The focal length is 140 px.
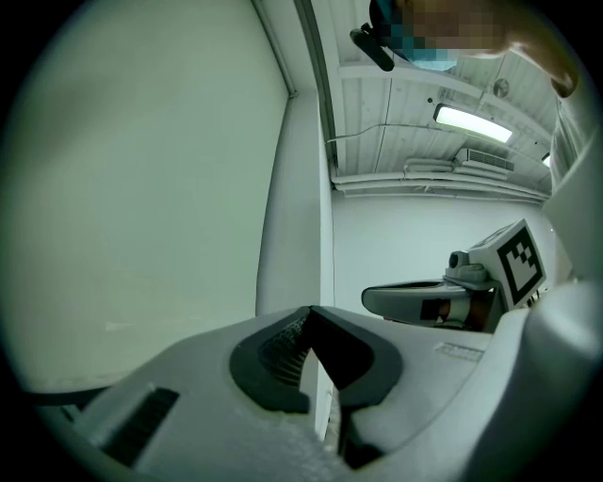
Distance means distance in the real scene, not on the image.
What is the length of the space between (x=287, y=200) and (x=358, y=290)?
162.0 centimetres

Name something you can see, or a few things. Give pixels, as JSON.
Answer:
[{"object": "blind", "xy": [142, 189]}]

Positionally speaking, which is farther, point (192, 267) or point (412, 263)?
point (412, 263)

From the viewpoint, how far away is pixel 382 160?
1.68 m

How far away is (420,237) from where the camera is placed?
1.66m

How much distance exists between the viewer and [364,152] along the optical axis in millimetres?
1603

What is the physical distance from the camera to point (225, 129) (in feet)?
0.89

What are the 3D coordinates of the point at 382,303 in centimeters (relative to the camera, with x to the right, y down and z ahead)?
(7.7, 6.3, 12.2)

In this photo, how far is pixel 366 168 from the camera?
189.8 centimetres

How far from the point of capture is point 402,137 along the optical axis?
1.28 meters

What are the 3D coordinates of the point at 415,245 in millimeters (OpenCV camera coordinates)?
(1524, 73, 1664)

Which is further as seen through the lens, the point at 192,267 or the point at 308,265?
the point at 308,265

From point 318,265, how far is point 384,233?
5.746 feet

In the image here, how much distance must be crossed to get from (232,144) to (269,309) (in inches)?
19.66

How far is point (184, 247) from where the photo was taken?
19.7 centimetres

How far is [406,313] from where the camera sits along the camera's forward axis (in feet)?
0.34

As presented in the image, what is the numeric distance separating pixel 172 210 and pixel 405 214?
93.05 inches

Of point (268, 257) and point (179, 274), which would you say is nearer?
point (179, 274)
